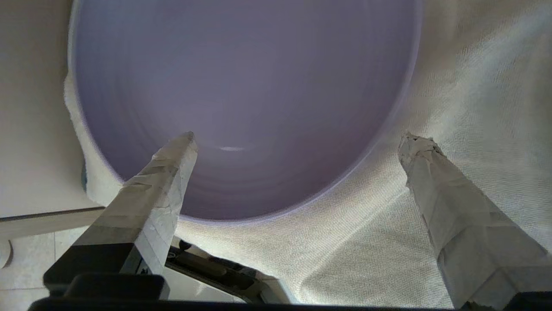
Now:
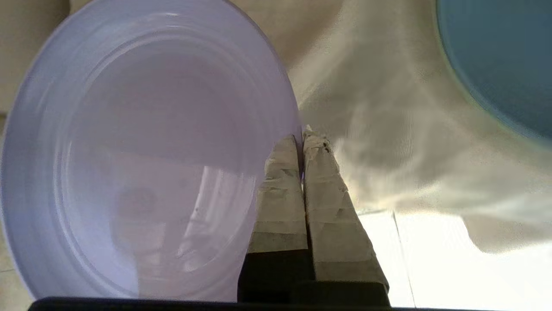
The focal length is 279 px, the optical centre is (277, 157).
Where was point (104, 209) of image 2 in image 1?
out of view
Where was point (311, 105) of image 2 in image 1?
[370, 249]
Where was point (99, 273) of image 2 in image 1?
out of view
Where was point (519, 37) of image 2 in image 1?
out of view
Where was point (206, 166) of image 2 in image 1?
out of view
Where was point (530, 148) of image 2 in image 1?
out of view
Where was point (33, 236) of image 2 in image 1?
out of view
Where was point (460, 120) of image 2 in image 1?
out of view
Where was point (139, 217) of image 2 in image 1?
out of view
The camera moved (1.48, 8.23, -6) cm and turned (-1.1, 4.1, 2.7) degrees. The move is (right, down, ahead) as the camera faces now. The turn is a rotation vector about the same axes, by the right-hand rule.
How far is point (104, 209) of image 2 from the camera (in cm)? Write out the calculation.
Same point in image 1: out of view, so can't triangulate
Depth by eye ≈ 19.0 cm
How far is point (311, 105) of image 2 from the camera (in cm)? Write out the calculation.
Same point in image 1: (370, 249)
Lens distortion: small
With the camera's turn undone = (370, 249) rotated by (1.1, -4.1, -2.7) degrees = (352, 237)
Shift in y = 237 - 105 = 132 px
Pixels from centre = 237 - 157 = 80 px
Depth = (focal length * move down - pixels from centre * move ahead) / shift = (279 * 8.23 - 80 * (-6)) / 132 = (2296.17 - (-480)) / 132 = 2776.17 / 132 = 21.0 cm
